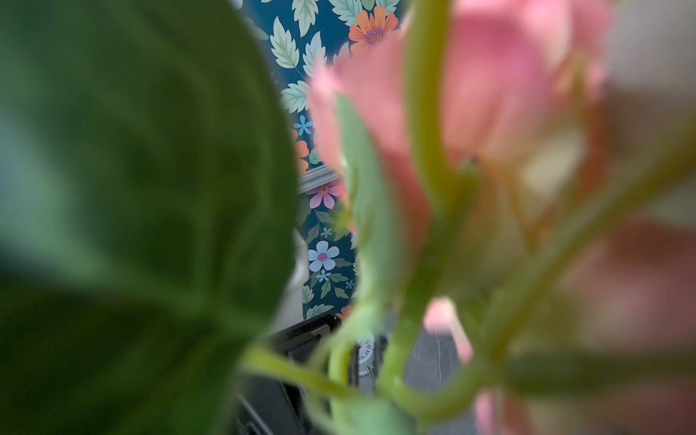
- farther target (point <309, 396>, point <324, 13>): point <324, 13>
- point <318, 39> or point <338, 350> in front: point <338, 350>
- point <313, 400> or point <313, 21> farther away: point <313, 21>
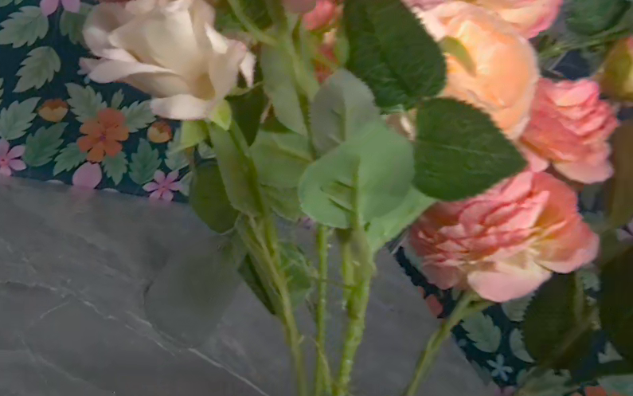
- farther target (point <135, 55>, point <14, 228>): point <14, 228>
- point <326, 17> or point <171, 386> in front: point <326, 17>
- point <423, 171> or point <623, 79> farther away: point <623, 79>
